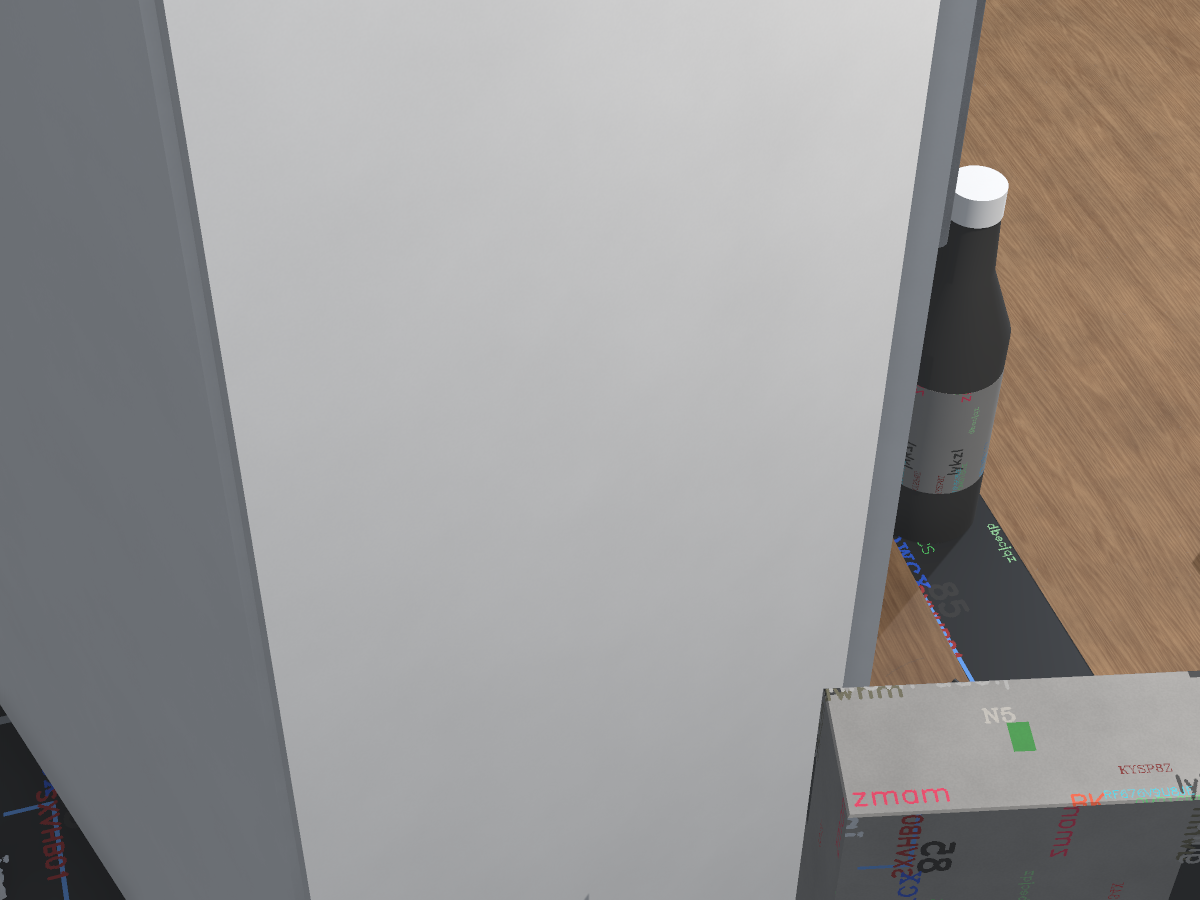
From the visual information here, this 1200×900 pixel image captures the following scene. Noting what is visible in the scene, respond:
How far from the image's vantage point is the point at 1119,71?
102.11 inches

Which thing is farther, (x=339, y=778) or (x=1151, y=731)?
(x=1151, y=731)

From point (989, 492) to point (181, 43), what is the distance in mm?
1682

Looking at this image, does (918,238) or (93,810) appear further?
(93,810)

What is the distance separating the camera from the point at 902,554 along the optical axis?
44.88 inches

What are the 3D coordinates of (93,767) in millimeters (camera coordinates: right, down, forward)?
(-224, 141, 889)

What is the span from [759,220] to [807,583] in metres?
0.185

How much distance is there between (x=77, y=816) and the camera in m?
0.991

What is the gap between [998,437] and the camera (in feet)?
6.877

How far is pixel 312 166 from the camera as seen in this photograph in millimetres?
474

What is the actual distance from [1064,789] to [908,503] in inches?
18.24

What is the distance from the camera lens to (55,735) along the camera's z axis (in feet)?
3.091

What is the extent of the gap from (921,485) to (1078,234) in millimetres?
1316

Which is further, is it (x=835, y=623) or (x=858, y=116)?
(x=835, y=623)

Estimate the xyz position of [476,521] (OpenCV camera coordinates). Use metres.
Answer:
(-0.036, 0.021, 0.592)

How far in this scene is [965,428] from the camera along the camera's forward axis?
3.560ft

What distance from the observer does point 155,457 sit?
0.572 metres
